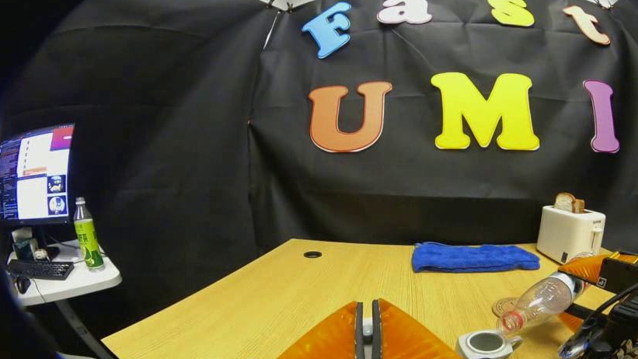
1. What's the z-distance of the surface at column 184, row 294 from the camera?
approx. 67.4 centimetres
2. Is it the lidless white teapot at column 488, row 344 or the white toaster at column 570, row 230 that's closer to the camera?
the lidless white teapot
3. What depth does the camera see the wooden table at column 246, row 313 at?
approx. 34.3 centimetres
